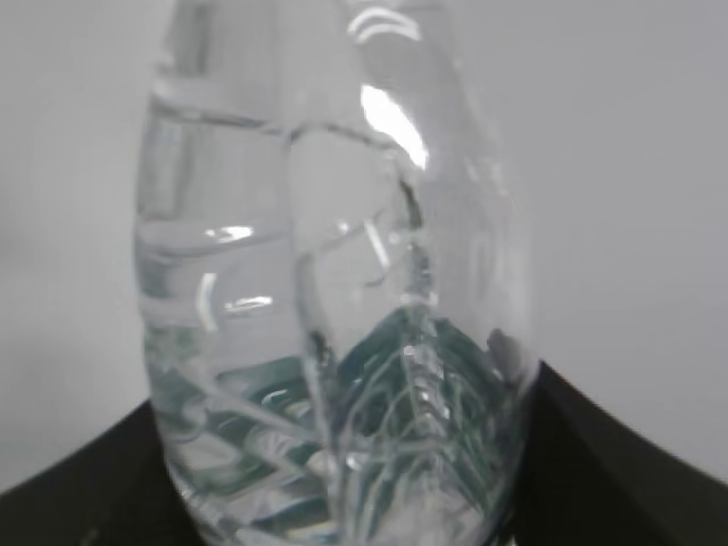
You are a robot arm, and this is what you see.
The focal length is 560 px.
what is distance of point <11, 60> to the camera
Roughly is fine. Reply in plain English. Point <11, 60> lies at roughly 0.22 metres from the camera.
depth of point <113, 266>
Roughly is fine. Reply in plain English. The distance between the lens and point <113, 266> is 0.27 metres.
Let me know the depth of point <14, 331>. Roughly is fine. Reply in plain English. In camera coordinates, point <14, 331> has a depth of 0.22 metres.
Point <58, 520> and point <82, 443>: which of them is farther from the lens? Reply in plain English. In terms of distance to the camera, between point <58, 520> and point <82, 443> the larger belongs to point <82, 443>.
